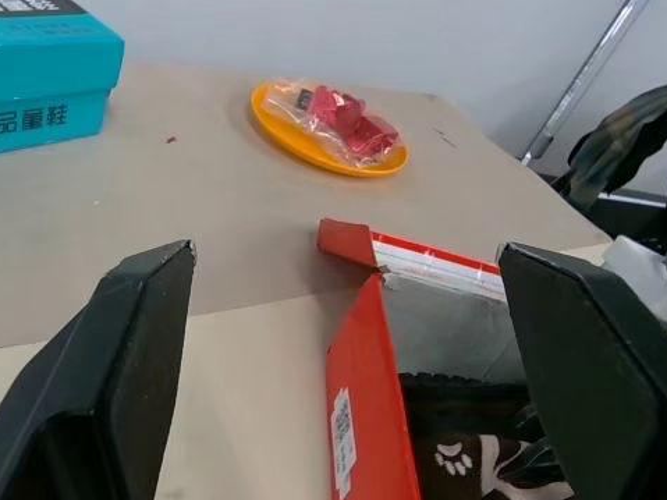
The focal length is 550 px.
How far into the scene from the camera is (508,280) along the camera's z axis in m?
0.103

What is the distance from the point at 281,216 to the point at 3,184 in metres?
0.211

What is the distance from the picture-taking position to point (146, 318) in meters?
0.073

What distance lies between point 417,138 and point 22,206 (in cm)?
48.7

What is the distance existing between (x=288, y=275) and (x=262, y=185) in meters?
0.112

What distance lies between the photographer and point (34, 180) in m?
0.386

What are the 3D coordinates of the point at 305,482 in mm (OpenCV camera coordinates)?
(-15, 121, 289)

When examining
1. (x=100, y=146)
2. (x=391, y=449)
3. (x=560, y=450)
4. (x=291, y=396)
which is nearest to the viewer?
(x=560, y=450)

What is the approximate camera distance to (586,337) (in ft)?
0.248

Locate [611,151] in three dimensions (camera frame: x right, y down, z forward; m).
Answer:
(0.545, -0.195, 1.095)

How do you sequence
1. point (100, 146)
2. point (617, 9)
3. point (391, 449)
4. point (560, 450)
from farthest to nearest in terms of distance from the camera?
point (617, 9) > point (100, 146) > point (391, 449) > point (560, 450)

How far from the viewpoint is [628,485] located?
69 mm

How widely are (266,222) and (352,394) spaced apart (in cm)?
19.6

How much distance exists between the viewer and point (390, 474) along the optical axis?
0.765 feet

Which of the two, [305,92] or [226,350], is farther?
[305,92]

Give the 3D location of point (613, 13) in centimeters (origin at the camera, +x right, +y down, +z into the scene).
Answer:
(56.4, -47.9, 111.6)

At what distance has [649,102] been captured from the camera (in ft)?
3.642

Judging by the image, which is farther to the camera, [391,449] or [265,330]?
[265,330]

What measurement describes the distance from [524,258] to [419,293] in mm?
232

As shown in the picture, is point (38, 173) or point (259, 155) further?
point (259, 155)

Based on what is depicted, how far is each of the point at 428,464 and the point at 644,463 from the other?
23.5 centimetres

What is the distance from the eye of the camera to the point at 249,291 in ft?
1.260

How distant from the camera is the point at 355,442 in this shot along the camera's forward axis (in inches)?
10.88
